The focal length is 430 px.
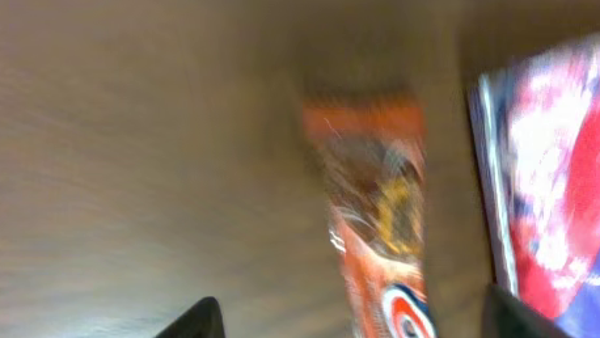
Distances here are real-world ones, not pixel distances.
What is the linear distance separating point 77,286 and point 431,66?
0.172m

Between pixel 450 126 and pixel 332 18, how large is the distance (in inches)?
2.80

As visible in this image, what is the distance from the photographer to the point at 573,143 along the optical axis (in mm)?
136

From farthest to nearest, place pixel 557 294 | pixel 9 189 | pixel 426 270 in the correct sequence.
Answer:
pixel 426 270, pixel 9 189, pixel 557 294

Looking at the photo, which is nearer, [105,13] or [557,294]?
[557,294]

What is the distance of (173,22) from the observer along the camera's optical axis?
0.174 metres

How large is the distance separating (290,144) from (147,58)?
0.214ft

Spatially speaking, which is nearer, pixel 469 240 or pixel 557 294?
pixel 557 294

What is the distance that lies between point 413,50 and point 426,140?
0.041m

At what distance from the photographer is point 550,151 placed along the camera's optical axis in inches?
5.41

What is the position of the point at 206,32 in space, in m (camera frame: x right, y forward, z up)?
(-0.037, 0.175, 0.055)

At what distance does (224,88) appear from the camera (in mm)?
177

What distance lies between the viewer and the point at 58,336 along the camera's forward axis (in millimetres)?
170

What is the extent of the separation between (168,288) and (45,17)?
4.45 inches

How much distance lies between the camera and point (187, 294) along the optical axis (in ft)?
0.577

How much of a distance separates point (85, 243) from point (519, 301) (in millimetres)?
155

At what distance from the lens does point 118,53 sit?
0.172m

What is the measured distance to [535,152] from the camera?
0.139 m

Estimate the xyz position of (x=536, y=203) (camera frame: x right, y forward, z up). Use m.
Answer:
(0.083, 0.141, -0.012)

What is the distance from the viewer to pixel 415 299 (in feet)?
0.497

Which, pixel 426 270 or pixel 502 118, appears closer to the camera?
pixel 502 118

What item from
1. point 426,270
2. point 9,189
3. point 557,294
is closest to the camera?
point 557,294

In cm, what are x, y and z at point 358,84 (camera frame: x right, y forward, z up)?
(2.6, 18.4, 3.7)
